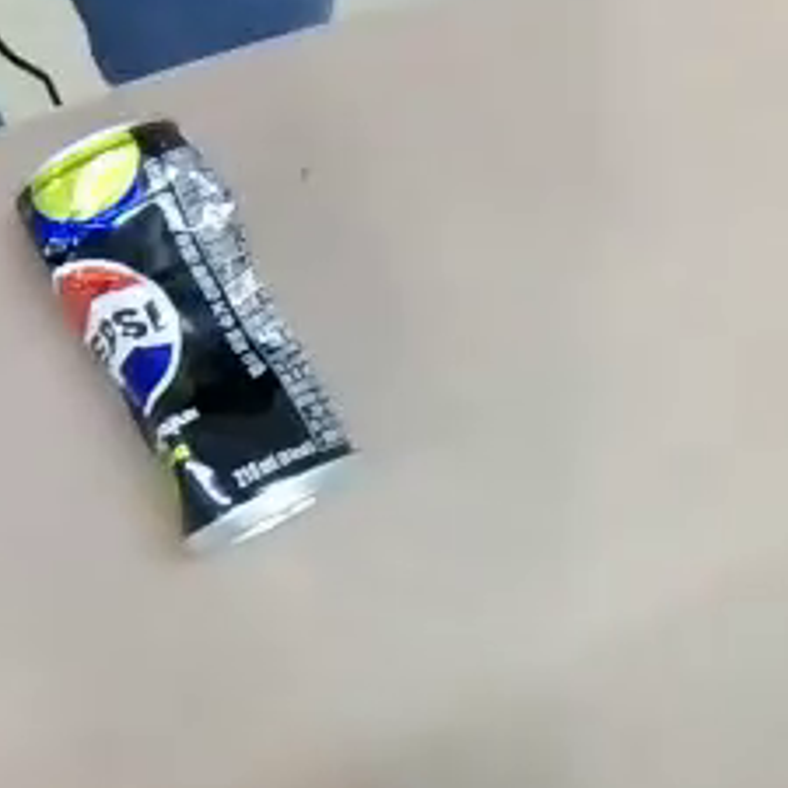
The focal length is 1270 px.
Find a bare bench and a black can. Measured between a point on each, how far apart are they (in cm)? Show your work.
Bare bench: at (737, 422), depth ≈ 40.0 cm
Black can: at (183, 334), depth ≈ 31.5 cm
Difference across the image ≈ 16.0 cm
Depth difference = 40.0 − 31.5 = 8.5 cm
Straight-line distance = √(difference across the image² + depth difference²) = √(16.0² + 8.5²) = 18.1 cm
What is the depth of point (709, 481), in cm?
39.6
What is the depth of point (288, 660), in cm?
36.1
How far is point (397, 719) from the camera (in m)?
0.37
